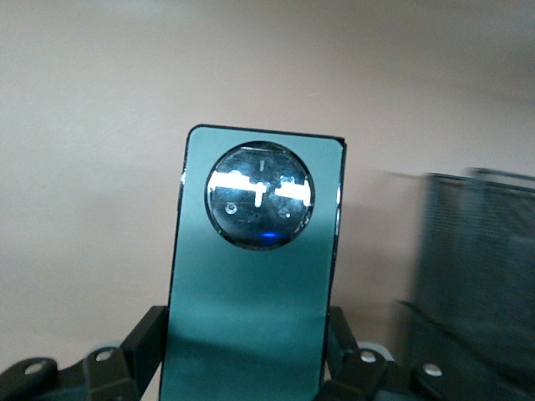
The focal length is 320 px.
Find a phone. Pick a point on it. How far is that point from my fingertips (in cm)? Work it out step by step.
Where the fingertips would meet: at (248, 319), depth ~ 16.4 cm
Phone: at (259, 223), depth ~ 13.6 cm
Forward = object depth - fingertip depth = 13.6 - 16.4 = -2.8 cm
Right of the fingertips ~ 0.7 cm
Down from the fingertips ~ -5.1 cm
Total distance = sqrt(forward**2 + right**2 + down**2) = sqrt((-2.8)**2 + 0.7**2 + (-5.1)**2) = 5.9 cm
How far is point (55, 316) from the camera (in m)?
0.30
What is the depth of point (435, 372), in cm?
9.9
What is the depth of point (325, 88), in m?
0.33
